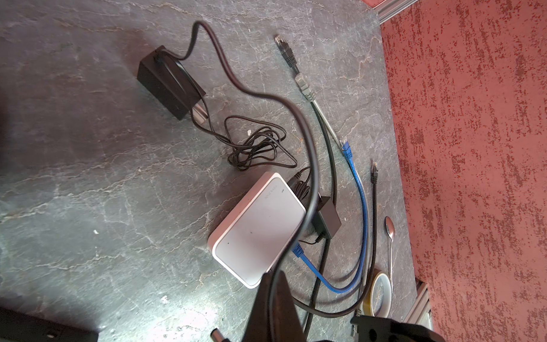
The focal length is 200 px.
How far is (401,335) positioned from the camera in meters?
0.12

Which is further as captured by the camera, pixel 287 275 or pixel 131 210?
pixel 287 275

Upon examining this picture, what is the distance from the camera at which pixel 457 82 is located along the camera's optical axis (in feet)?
1.56

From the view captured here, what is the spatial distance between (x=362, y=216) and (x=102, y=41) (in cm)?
44.1

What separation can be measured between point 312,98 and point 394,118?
15.72 inches

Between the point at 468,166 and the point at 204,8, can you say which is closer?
the point at 204,8

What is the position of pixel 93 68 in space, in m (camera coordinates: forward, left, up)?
(0.166, 0.150, 0.079)

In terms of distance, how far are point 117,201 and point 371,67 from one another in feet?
1.78

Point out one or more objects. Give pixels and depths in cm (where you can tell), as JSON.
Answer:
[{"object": "switch", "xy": [261, 226], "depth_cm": 22.0}, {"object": "cord", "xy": [313, 163]}]

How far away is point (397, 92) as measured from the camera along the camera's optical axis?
1.879 ft

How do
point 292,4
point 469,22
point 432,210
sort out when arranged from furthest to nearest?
point 432,210, point 469,22, point 292,4

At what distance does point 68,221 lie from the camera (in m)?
0.15

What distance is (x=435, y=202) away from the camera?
0.54 meters

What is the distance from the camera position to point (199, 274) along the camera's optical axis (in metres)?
0.21

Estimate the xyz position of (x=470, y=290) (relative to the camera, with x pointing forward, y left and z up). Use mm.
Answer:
(516, -500, -282)

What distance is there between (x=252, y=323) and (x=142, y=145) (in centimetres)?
17.6

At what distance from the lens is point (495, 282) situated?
0.48m

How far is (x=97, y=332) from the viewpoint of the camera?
15.7 centimetres
